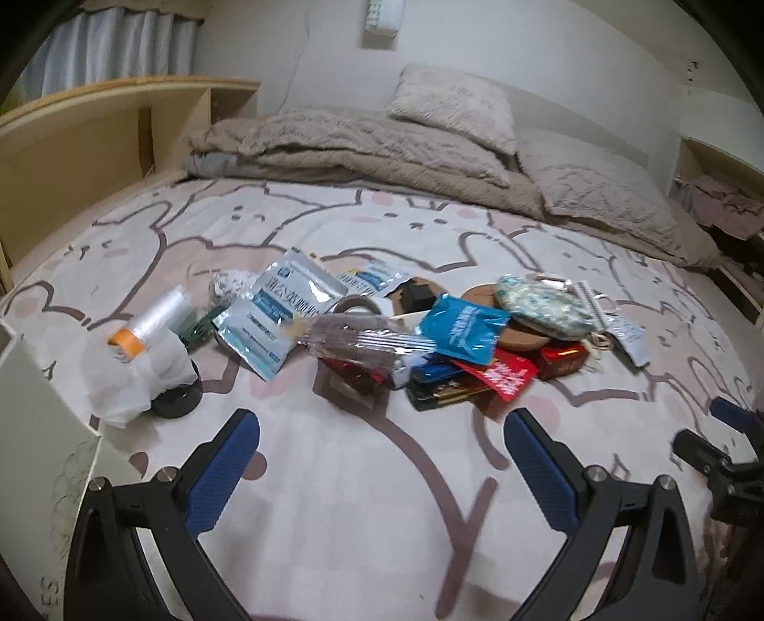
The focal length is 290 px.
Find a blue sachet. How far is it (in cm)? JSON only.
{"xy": [461, 327], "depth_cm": 22.1}
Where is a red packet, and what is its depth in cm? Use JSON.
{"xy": [506, 375], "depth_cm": 19.8}
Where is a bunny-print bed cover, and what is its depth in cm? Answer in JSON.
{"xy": [363, 477], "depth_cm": 15.3}
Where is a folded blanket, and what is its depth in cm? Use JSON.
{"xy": [363, 153], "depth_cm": 58.4}
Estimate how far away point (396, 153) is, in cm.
59.5
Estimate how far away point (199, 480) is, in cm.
6.5
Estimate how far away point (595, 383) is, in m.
0.221
